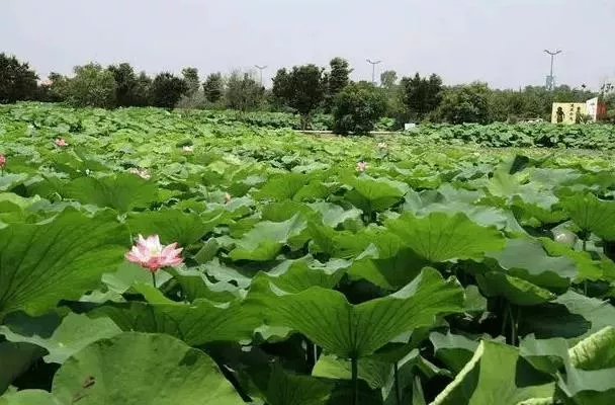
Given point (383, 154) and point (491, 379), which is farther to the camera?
point (383, 154)

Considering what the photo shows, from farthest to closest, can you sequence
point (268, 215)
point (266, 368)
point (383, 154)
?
point (383, 154) > point (268, 215) > point (266, 368)

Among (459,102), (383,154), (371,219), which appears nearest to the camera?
(371,219)

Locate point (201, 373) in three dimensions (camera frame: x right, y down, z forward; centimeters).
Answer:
(-10, 16, 64)

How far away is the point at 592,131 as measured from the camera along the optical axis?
25.3 metres

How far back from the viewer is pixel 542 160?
364cm

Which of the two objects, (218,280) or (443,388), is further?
(218,280)

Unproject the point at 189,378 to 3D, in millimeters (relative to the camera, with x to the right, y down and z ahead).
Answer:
(-110, 164, 638)

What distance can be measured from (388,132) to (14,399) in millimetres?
29936

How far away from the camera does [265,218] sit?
1729mm

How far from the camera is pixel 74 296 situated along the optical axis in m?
0.86

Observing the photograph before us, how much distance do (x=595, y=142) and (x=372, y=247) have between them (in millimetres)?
23152

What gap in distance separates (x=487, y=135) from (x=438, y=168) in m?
19.7

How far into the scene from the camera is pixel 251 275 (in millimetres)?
1240

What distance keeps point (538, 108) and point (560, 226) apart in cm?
5196

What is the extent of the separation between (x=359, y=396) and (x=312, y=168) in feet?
9.53

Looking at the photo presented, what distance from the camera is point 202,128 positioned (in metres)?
13.4

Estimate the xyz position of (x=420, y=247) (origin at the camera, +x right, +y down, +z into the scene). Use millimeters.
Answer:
(183, 73, 1109)

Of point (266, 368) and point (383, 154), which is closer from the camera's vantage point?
point (266, 368)

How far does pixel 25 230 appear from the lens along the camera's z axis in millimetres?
767

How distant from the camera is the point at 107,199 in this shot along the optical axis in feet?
6.48

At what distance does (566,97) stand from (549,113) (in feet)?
22.2

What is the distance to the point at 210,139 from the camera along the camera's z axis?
9727 mm
